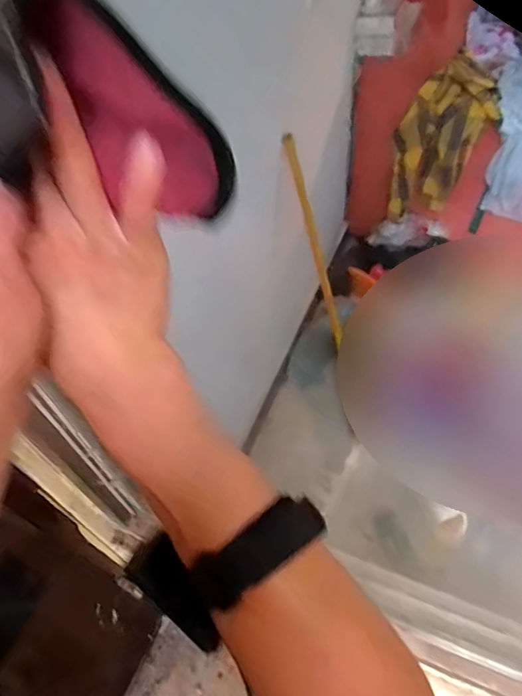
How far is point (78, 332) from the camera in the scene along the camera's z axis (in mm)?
239

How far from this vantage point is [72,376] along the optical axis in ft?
0.803

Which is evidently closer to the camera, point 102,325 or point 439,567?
point 102,325

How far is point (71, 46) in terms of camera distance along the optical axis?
7.04 inches

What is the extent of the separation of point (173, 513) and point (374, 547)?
1.280 meters

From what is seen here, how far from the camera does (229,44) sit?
636 millimetres

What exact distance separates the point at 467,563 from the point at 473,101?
49.97 inches

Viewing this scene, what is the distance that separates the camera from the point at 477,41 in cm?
203.1

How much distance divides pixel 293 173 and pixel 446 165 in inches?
24.80

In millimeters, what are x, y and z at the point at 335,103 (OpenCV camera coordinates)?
(217, -715, 1408)

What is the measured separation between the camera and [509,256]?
171.6cm

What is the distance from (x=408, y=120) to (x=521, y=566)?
1.302 metres

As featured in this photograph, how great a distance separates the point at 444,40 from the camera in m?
1.671

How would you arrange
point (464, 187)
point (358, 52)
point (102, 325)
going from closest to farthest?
point (102, 325), point (358, 52), point (464, 187)

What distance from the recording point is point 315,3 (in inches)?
43.06

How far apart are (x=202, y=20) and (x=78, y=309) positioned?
535 mm

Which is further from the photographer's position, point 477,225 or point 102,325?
point 477,225

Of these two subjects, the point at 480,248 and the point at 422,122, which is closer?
the point at 422,122

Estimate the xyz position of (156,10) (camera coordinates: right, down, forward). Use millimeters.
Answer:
(-122, -394, 561)

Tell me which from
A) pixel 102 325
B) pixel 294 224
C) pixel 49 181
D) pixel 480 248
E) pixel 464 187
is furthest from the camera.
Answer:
pixel 480 248

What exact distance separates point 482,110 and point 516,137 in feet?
0.465

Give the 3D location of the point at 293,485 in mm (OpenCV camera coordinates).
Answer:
(101, 421, 1476)

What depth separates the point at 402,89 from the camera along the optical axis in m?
1.779
